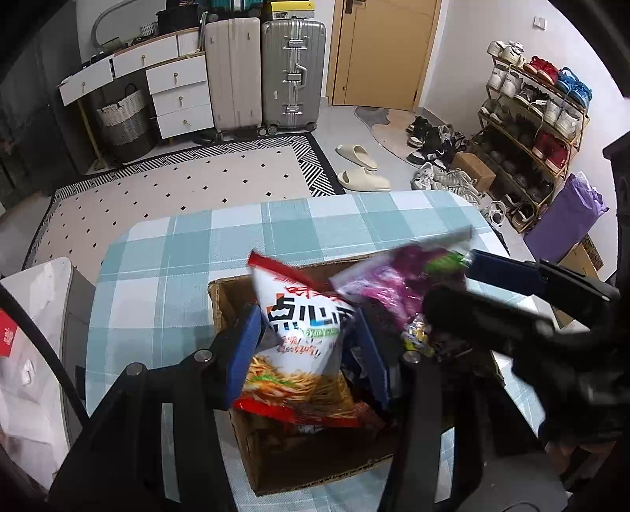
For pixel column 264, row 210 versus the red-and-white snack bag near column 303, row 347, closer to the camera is the red-and-white snack bag near column 303, row 347.
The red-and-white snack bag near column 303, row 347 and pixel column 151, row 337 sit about 23 cm from each other.
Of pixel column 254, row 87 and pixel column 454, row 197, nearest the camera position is pixel column 454, row 197.
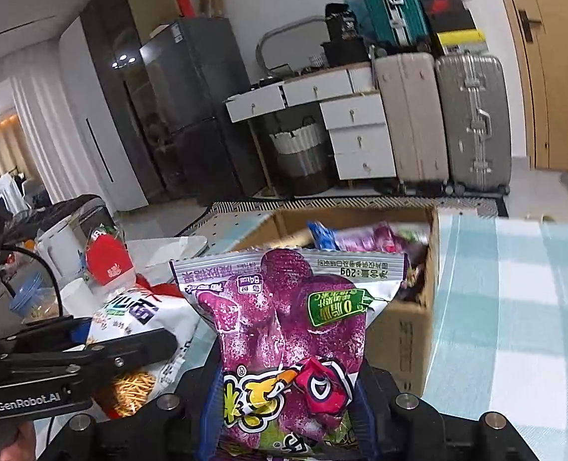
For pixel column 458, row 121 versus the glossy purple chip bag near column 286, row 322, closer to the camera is the glossy purple chip bag near column 286, row 322.
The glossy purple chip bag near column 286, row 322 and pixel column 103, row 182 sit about 351 cm from each other.
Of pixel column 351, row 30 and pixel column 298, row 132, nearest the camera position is pixel column 351, row 30.
